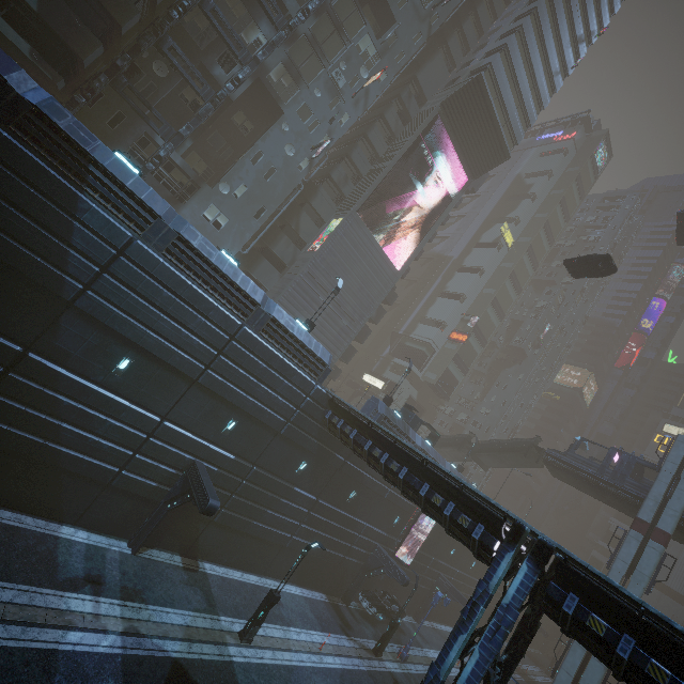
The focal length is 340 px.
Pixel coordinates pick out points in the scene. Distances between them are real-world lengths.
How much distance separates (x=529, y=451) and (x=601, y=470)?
616 centimetres

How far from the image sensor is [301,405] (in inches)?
820

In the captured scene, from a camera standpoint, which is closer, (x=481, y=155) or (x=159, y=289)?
(x=159, y=289)

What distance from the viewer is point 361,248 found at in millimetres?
33781

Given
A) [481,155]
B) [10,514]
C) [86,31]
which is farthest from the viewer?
[481,155]

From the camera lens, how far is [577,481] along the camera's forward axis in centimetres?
3331

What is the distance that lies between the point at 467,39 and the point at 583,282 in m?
50.3

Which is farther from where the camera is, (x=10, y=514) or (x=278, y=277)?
(x=278, y=277)

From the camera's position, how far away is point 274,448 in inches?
813

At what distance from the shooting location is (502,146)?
37.4 meters

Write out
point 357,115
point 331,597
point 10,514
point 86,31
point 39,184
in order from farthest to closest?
point 357,115
point 331,597
point 86,31
point 10,514
point 39,184

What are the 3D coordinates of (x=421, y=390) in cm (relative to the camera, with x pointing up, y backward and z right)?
(-810, -5694, 1326)

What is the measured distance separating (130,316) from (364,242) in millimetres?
23755

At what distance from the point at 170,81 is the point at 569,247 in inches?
3098

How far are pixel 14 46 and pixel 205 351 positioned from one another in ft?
62.2

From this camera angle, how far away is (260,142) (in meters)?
27.8

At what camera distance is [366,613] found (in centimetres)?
2780

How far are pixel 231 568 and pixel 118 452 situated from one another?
35.4ft

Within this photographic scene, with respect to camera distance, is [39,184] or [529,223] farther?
[529,223]

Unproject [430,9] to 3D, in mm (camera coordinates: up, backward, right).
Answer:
(32549, -33438, 8621)

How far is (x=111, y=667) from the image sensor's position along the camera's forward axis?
11500 millimetres

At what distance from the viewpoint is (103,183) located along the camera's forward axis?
1378 centimetres

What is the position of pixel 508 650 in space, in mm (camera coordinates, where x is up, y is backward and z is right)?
(-11009, -12211, 5934)
